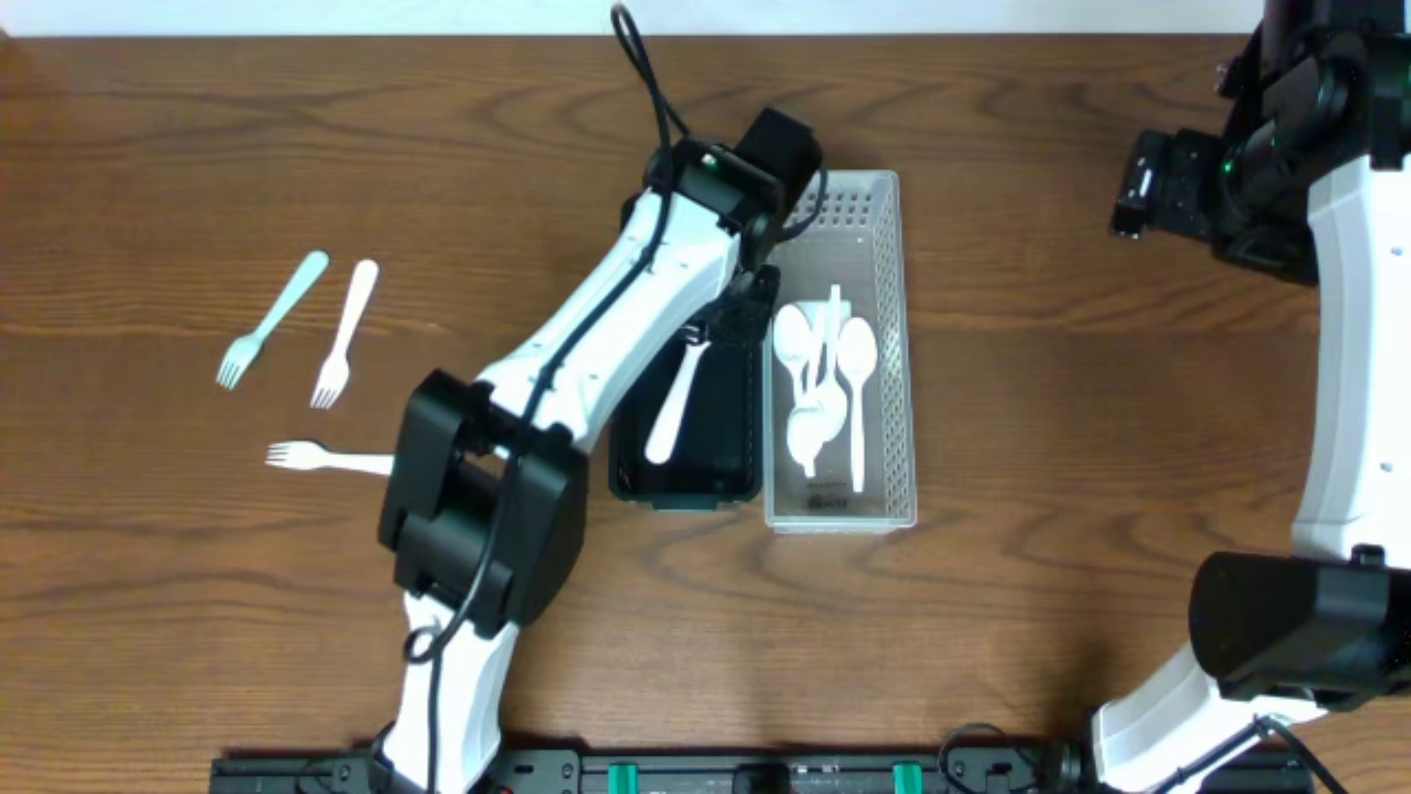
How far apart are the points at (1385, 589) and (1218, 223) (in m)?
0.270
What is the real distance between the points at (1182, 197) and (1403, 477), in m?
0.256
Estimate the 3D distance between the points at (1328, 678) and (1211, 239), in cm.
27.1
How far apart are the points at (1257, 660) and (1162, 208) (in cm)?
28.9
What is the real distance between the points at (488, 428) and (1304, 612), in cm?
37.9
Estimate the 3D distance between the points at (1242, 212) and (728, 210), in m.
0.296
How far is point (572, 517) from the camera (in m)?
0.510
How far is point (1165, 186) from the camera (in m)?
0.624
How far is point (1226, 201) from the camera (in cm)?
58.6
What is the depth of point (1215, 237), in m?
0.619
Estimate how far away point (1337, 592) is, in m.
0.413
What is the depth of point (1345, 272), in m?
0.454
